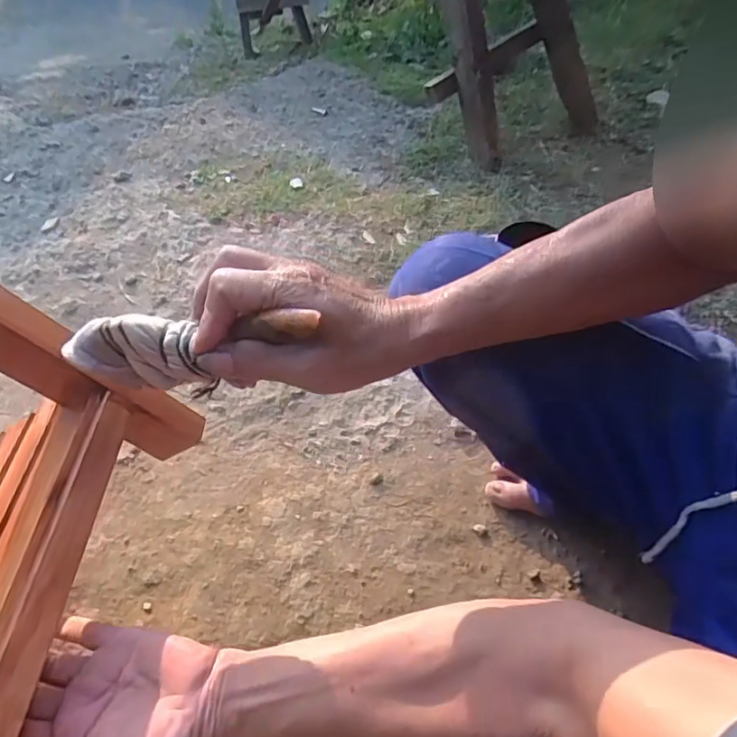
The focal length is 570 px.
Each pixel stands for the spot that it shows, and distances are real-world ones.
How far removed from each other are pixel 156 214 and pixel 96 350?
861 millimetres

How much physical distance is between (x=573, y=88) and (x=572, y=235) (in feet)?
3.583

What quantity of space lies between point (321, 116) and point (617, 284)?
1.279 meters

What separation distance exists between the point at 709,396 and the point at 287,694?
0.385 meters

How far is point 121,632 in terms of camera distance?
0.407 metres

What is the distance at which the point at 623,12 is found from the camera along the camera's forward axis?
1546 mm

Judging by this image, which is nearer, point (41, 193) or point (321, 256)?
point (321, 256)

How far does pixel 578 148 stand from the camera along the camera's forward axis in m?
1.232

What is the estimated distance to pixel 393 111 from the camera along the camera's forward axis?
4.701ft

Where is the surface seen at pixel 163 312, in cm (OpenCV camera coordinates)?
(-33.6, -9.1, 93.2)

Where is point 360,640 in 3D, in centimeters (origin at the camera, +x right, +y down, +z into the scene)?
(-0.5, 17.7, 36.8)

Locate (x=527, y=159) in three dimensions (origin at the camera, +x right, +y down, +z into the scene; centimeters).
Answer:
(33.8, -44.6, 121.1)

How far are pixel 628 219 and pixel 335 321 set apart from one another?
196 millimetres

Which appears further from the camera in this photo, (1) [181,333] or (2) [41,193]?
(2) [41,193]

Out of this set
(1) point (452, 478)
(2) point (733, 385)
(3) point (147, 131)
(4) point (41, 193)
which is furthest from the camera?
(3) point (147, 131)

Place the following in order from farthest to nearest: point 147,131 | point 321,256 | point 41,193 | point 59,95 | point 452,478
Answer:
point 59,95 → point 147,131 → point 41,193 → point 321,256 → point 452,478

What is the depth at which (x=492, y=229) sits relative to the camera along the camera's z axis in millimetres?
1037

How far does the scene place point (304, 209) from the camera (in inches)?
44.44

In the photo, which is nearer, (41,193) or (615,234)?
(615,234)

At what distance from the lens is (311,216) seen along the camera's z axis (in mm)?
1112

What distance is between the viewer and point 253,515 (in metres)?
0.698

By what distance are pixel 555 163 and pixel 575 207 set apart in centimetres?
16.6

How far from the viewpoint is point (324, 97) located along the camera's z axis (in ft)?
5.224
